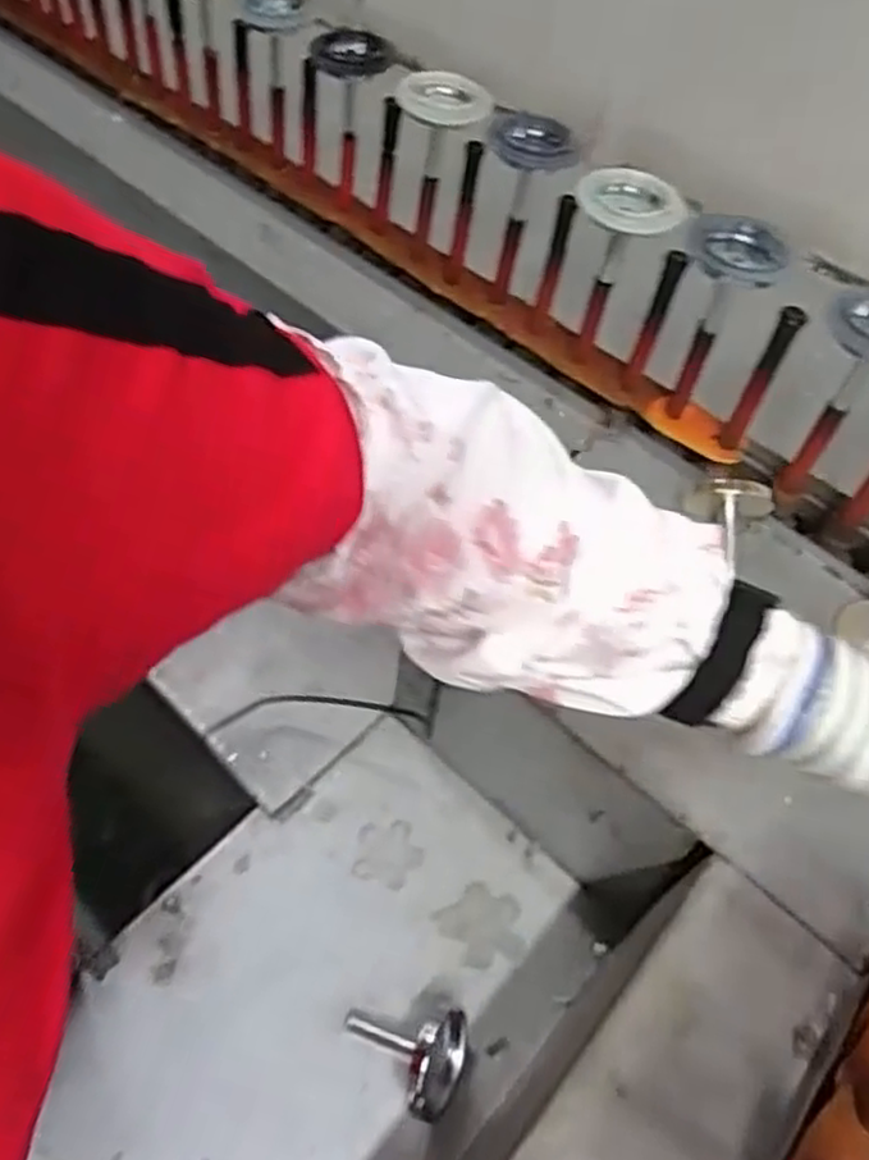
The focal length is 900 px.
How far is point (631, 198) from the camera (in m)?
0.698
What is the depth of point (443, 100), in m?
0.794
